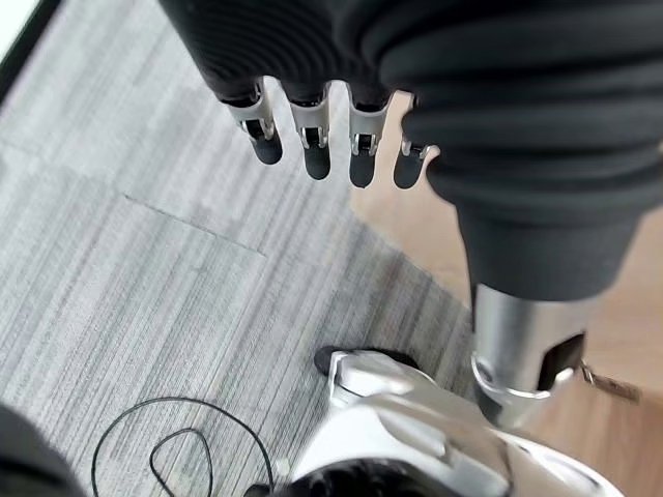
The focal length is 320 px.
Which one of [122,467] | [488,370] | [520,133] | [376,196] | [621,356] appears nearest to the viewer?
[520,133]

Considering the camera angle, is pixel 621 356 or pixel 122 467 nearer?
pixel 621 356

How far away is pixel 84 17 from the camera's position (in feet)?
2.29

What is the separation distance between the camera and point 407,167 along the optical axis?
0.15 metres

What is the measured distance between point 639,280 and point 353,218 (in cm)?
46.4

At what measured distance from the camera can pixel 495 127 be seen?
0.05 meters

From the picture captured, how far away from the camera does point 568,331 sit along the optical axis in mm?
58

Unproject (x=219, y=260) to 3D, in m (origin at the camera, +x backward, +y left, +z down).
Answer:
(-0.629, 0.232, -0.010)

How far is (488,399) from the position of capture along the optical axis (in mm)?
72

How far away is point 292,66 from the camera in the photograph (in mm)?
76

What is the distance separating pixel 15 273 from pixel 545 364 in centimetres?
87.4

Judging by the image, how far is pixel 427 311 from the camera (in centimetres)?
60.8

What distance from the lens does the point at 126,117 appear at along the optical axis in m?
0.67

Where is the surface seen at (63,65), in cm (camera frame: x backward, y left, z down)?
(-68.3, 58.1, -42.1)

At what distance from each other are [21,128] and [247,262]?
0.55 meters

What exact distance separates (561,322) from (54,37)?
1037 millimetres

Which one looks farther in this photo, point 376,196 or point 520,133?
point 376,196

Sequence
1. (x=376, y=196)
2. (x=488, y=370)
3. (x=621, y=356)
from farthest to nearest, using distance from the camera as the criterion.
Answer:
(x=376, y=196), (x=621, y=356), (x=488, y=370)

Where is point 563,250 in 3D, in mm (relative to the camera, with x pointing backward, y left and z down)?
(-49, -33, -2)

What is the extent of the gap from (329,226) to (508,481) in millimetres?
552

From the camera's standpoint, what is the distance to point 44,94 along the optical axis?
2.216 ft

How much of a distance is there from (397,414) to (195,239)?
1.932ft
